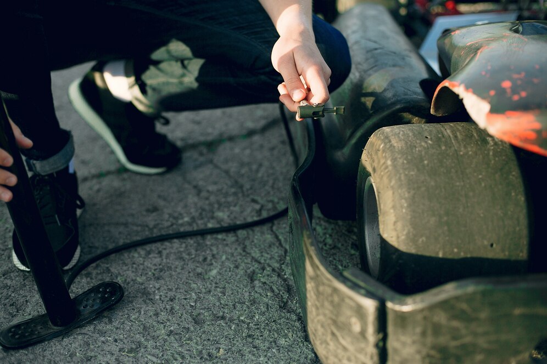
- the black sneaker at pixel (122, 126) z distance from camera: 128.4 cm
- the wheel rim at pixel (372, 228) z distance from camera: 97.1 cm
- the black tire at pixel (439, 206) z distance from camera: 81.3 cm
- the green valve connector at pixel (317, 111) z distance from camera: 89.0 cm
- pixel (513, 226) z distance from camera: 80.6 cm
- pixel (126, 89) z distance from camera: 123.7 cm
